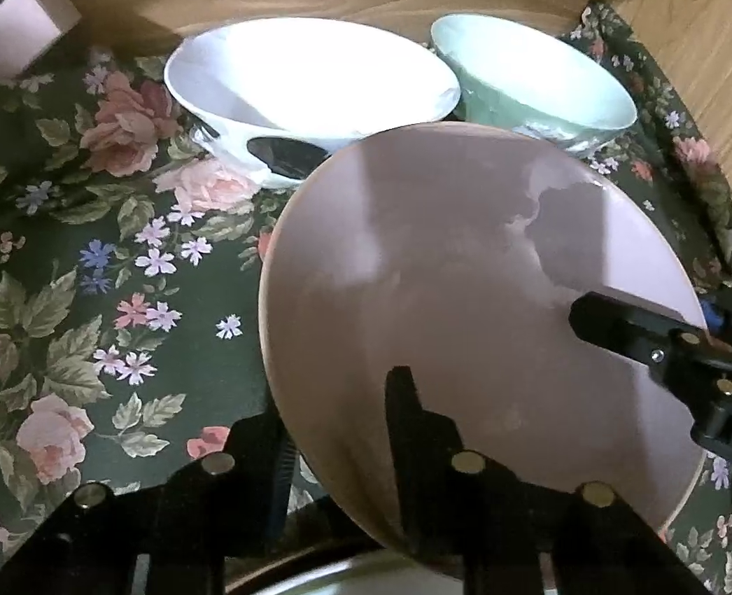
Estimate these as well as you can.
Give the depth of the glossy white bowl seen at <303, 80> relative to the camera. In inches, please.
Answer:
roughly 9.1 inches
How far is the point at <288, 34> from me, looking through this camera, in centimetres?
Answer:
roughly 22.3 centimetres
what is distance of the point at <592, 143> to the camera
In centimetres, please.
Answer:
roughly 21.4 centimetres
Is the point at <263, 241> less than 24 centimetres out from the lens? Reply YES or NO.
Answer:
YES
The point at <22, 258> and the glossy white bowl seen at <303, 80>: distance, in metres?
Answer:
roughly 0.184 metres
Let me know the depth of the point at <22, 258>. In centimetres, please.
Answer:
roughly 15.2 centimetres
